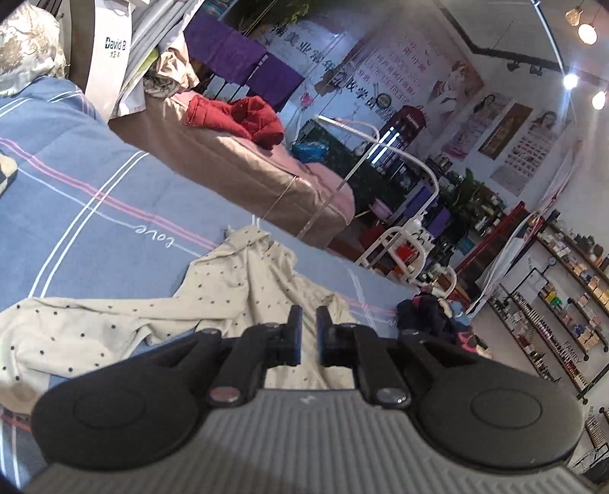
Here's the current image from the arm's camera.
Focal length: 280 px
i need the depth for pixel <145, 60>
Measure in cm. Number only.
80.3
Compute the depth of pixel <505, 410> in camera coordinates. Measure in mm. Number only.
45
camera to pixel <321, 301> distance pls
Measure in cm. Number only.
57.4
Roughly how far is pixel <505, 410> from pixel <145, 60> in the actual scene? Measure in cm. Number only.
127.5
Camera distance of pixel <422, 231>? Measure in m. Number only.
1.431
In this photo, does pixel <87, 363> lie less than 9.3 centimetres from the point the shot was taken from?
no
